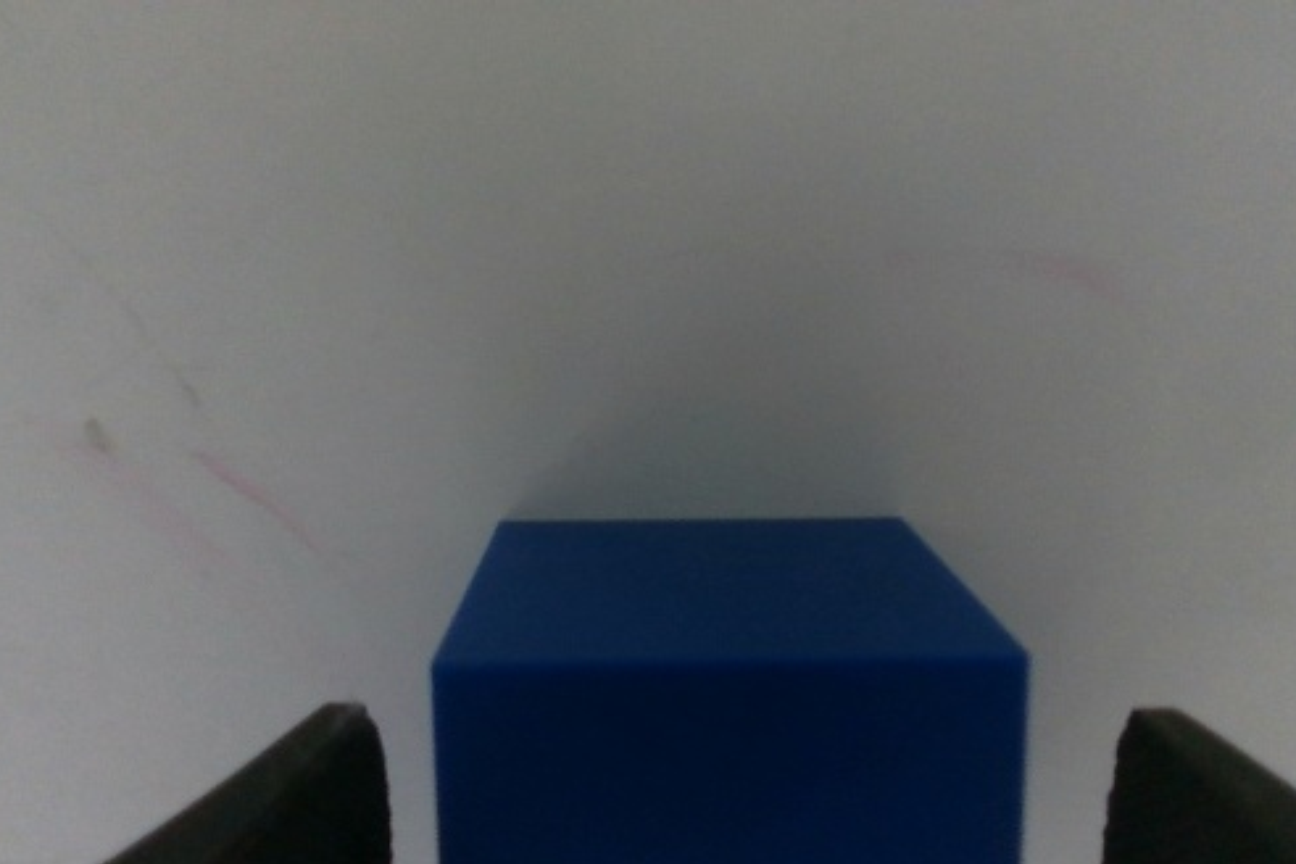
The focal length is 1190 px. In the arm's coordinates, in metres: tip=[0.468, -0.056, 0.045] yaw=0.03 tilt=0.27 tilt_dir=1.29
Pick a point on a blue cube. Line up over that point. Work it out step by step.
Blue cube: at (728, 725)
Where the gripper would land: (743, 801)
Error right in the picture ≈ -0.003 m
Error up in the picture ≈ 0.012 m
Picture right, in the arm's axes = (cos(yaw), sin(yaw)) = (cos(0.03), sin(0.03)) = (1.000, 0.030)
Picture up, in the arm's axes = (-sin(yaw), cos(yaw)) = (-0.030, 1.000)
Move = error right × picture right + error up × picture up = -0.003 × (1.000, 0.030) + 0.012 × (-0.030, 1.000) = (-0.003, 0.012) m
Target = tip + move = (0.468, -0.056) + (-0.003, 0.012) = (0.465, -0.044) m
Length of the move = √((-0.003)² + 0.012²) = 0.012 m
Lined up before the move (within 0.02 m)? 0.012 < 0.02, so yes
